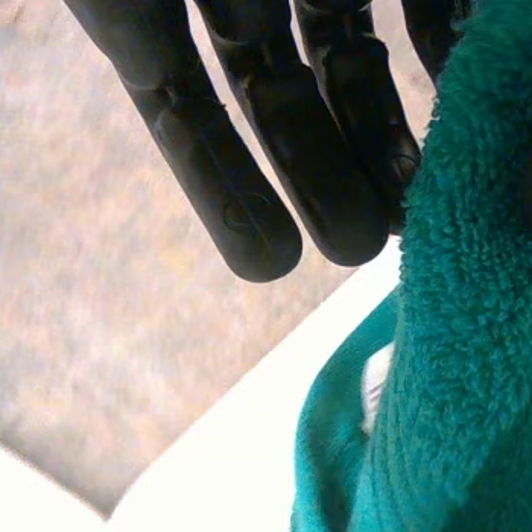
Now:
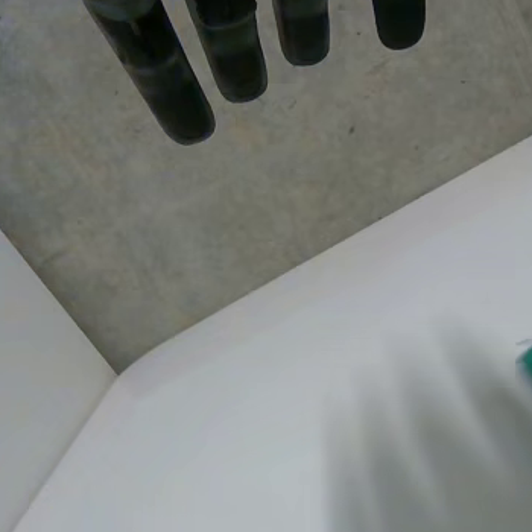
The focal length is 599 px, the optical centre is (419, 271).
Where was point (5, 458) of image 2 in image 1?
out of view
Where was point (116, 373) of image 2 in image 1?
[106, 518]
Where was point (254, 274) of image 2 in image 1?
[219, 385]
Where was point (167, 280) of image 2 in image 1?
[136, 414]
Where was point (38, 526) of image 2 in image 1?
out of view
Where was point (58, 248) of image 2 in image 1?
[17, 415]
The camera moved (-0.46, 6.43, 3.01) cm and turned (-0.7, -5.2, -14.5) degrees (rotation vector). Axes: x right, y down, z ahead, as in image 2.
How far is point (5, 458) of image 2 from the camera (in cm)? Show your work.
Match in image 1: out of view, so can't triangulate
Depth ≈ 44.1 cm
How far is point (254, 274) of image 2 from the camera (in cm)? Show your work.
Match in image 1: (219, 385)
Lens distortion: small
Corrected for the turn = (219, 385) rotated by (0.7, 5.2, 14.5) degrees = (257, 329)
Parallax in y = 329 − 274 = 55 px
Pixels from centre = 329 − 271 = 58 px
Depth = (focal length × move down − pixels from centre × move ahead) / parallax = (599 × 6.43 − 58 × 3.01) / 55 = (3851.57 − 174.58) / 55 = 3676.99 / 55 = 66.9 cm
